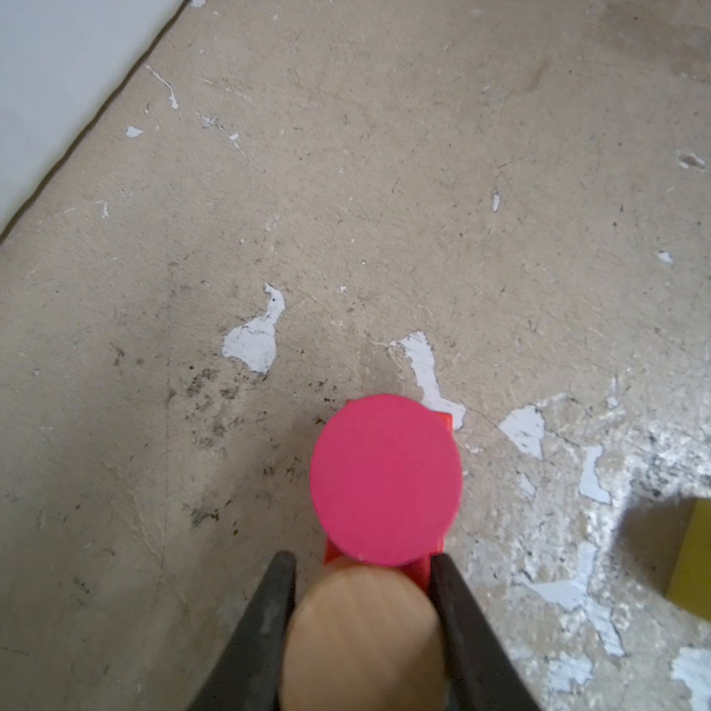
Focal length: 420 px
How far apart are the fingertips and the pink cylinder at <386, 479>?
3.1 centimeters

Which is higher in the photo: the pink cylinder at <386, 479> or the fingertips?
the pink cylinder at <386, 479>

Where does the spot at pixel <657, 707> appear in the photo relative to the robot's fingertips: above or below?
below

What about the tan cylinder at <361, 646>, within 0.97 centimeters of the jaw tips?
no

